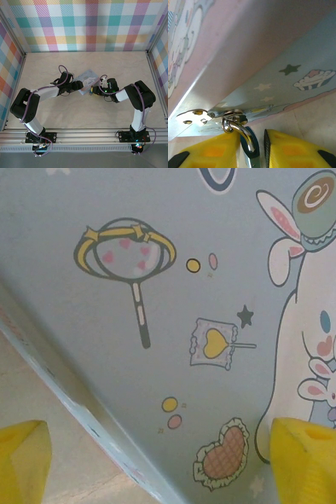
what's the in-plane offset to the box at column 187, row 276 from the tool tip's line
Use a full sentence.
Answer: Aiming the tool tip at the box at column 187, row 276 without moving forward requires 6 mm right and 46 mm up.
